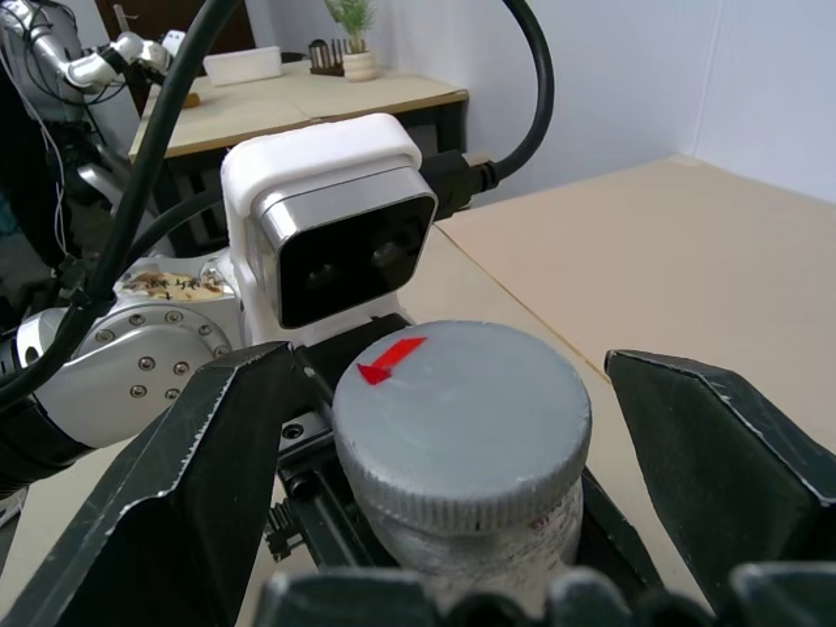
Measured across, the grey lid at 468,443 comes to 4.3 cm.
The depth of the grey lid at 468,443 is 8.0 cm.
